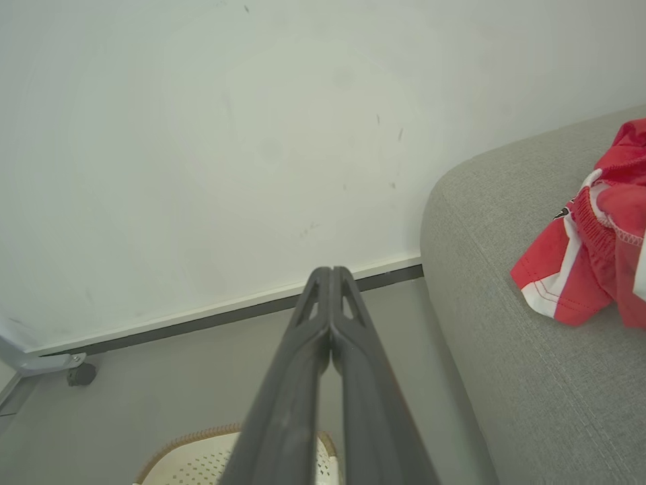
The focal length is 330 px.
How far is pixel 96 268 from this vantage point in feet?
2.566

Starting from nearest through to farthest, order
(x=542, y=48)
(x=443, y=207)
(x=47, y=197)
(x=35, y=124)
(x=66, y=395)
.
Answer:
1. (x=443, y=207)
2. (x=542, y=48)
3. (x=35, y=124)
4. (x=47, y=197)
5. (x=66, y=395)

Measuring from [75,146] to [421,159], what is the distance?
0.638 meters

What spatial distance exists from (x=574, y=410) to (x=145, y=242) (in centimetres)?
79.0

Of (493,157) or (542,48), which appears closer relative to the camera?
(493,157)

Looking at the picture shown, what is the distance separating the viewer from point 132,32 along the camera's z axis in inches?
20.44

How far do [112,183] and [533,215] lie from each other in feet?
2.349

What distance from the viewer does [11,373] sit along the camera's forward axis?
35.08 inches

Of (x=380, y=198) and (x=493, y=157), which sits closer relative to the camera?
(x=493, y=157)

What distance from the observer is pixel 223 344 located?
832 mm

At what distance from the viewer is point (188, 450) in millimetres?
483

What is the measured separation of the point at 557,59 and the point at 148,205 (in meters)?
0.786

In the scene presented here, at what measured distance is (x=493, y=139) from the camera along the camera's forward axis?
0.585 metres

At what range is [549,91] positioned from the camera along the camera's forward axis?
536 millimetres

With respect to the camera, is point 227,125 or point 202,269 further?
point 202,269

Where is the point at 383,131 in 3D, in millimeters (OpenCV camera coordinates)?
(107, -196, 586)

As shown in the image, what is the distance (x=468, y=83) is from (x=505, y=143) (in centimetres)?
13.3

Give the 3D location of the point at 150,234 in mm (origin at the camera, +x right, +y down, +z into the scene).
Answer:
(-376, -16, 725)

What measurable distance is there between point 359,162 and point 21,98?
0.591 metres

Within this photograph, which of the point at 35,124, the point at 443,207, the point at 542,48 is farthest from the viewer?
the point at 35,124

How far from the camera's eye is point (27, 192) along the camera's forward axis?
677 mm

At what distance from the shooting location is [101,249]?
29.54 inches

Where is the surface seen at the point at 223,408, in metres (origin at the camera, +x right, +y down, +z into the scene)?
(-0.216, 0.355, 0.680)
